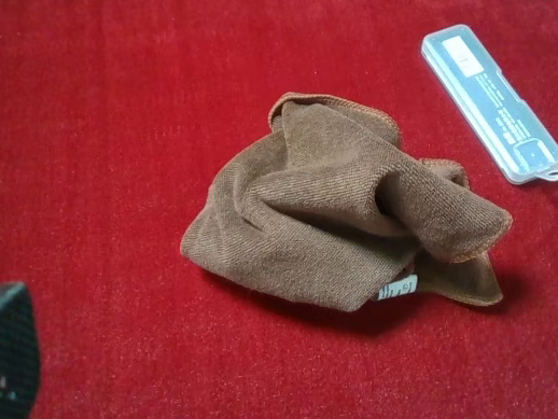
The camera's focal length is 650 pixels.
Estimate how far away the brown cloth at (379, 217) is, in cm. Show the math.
Real size ≈ 14.9 cm
Edge pixels: (220, 171), (487, 249)
Size in pixels = √((487 - 220)² + (249 - 171)²) = 278 px
Distance from the camera = focal length · real size / size in pixels = 650 · 14.9 / 278 = 34.8 cm
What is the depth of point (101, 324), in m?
0.389
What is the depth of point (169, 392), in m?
0.365
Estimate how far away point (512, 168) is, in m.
0.417
